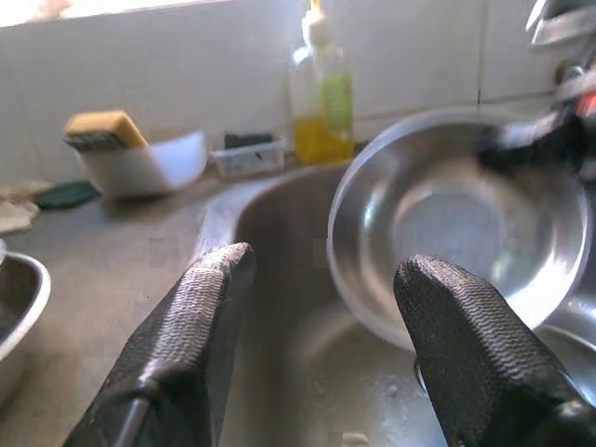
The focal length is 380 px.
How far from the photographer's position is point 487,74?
49.9 centimetres

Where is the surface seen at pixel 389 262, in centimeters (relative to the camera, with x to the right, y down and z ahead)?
(6.2, 2.7, 26.2)

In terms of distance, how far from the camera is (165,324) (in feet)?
0.208

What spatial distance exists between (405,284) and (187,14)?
17.87 inches

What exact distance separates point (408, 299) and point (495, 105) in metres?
0.515

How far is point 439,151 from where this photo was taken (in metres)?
0.242

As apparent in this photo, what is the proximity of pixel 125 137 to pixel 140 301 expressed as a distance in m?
0.202

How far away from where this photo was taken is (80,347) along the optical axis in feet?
0.591

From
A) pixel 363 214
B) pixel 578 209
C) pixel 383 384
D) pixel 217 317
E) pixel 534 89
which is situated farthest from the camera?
pixel 534 89

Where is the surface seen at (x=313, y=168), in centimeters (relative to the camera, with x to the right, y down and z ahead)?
(1.5, -6.5, 44.3)

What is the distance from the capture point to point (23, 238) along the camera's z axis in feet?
1.107

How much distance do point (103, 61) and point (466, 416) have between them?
513 millimetres

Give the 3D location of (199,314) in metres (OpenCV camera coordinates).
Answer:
(-0.017, 0.016, 0.065)

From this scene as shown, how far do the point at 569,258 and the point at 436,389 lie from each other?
0.617 ft

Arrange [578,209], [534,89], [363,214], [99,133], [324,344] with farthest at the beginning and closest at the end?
[534,89], [324,344], [99,133], [363,214], [578,209]

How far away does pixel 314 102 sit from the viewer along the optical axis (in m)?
0.421

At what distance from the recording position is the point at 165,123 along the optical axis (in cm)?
47.5

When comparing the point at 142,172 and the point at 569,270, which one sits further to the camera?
the point at 142,172

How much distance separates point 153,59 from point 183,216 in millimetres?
232

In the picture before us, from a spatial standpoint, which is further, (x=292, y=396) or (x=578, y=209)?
(x=292, y=396)

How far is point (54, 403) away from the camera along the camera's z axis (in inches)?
5.92

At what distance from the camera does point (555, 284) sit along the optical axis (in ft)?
0.721

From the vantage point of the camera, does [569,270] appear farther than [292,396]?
No
